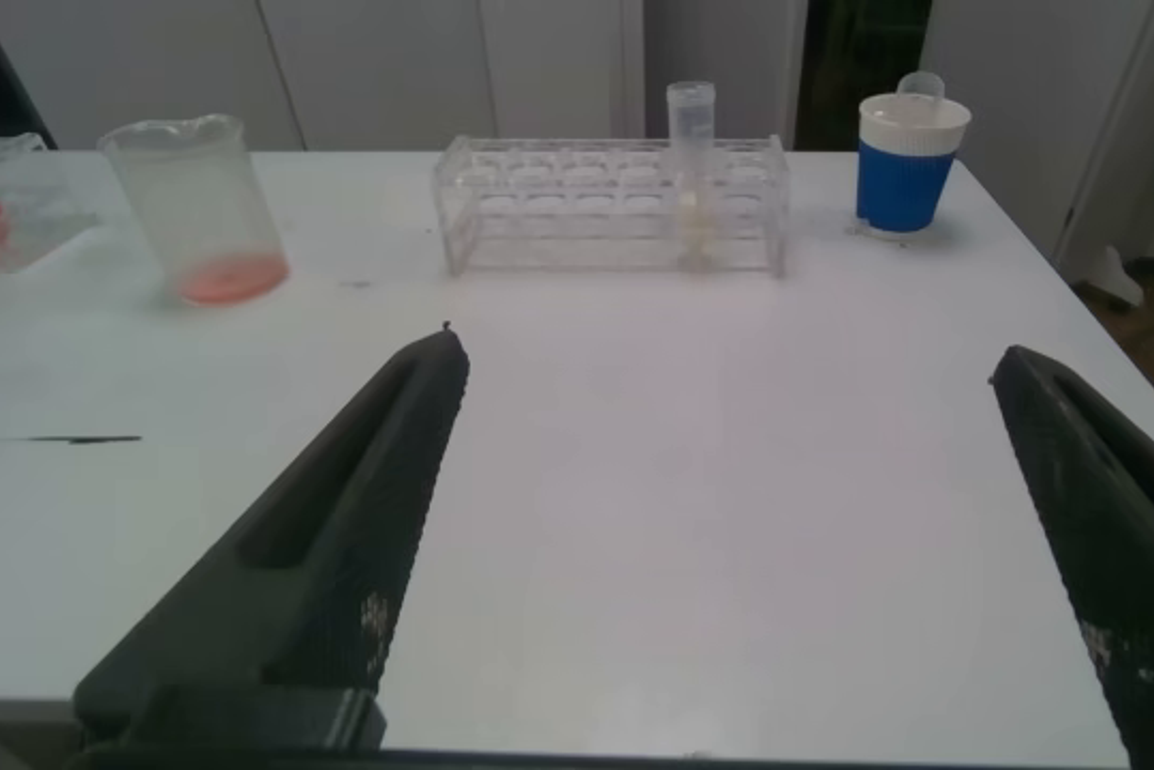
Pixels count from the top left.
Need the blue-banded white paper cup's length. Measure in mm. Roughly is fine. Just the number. 114
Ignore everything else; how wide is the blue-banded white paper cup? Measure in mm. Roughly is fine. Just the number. 64
